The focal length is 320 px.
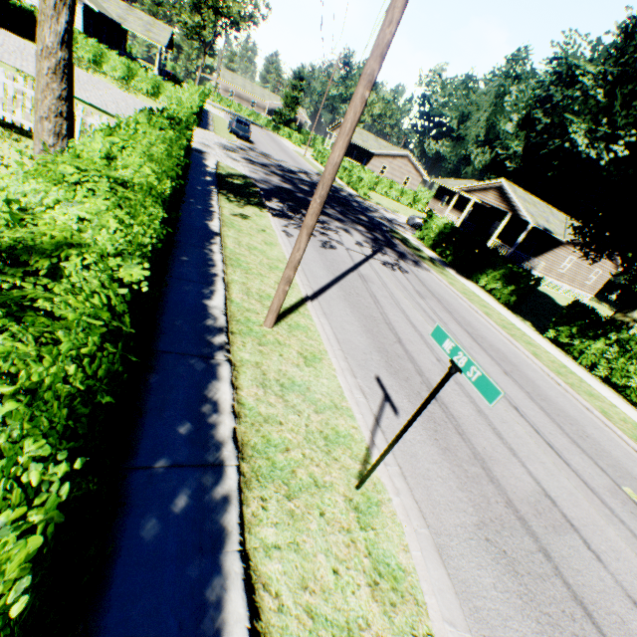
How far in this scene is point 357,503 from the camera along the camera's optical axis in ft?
12.7

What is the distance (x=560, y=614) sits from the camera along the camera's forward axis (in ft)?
12.6

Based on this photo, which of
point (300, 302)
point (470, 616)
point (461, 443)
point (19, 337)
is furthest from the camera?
point (300, 302)

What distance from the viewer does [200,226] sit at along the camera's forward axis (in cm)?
897

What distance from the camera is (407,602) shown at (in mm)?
3184

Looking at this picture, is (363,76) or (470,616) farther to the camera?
(363,76)

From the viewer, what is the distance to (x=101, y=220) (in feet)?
10.2

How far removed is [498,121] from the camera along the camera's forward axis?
224 ft

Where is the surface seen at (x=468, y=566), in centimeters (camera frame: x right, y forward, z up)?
(182, 386, -301)

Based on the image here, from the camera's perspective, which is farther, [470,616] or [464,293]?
[464,293]

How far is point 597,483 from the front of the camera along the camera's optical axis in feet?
21.5

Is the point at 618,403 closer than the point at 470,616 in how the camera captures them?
No

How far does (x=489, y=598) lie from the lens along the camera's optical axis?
3639 millimetres

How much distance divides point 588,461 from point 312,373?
677 cm

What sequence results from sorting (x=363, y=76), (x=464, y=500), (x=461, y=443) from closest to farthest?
(x=363, y=76), (x=464, y=500), (x=461, y=443)

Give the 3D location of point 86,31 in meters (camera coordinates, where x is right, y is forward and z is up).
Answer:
(-21.30, 29.19, 26.31)

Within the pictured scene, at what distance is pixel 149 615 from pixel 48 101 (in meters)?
9.69

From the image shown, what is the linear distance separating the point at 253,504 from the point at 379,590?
4.96 feet

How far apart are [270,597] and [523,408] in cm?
761

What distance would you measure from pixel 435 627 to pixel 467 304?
42.5 feet

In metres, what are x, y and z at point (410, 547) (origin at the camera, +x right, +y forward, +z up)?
(1.06, 3.67, -2.64)

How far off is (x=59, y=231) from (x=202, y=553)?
9.82ft

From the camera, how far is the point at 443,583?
140 inches
